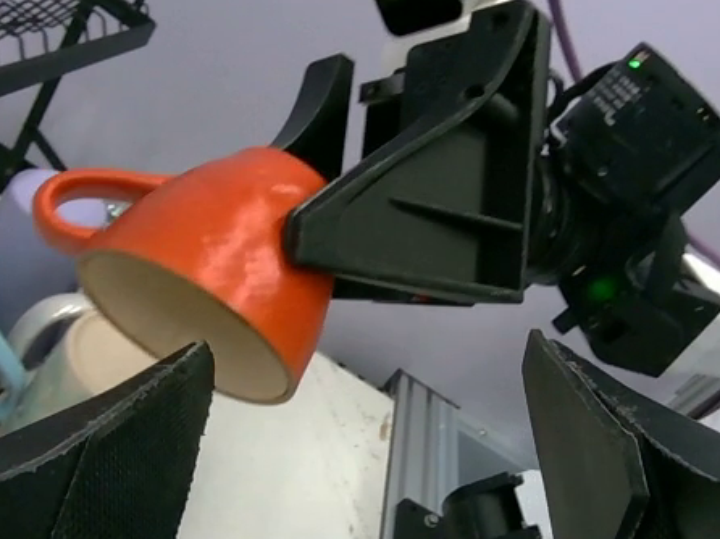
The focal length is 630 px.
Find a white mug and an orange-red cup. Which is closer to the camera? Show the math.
White mug: pixel (94, 359), depth ≈ 33.2 cm
Orange-red cup: pixel (191, 267), depth ≈ 14.4 cm
Compare the depths: 14.4 < 33.2
Closer: orange-red cup
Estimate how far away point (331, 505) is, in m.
0.587
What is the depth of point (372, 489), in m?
0.638
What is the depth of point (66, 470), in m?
0.087
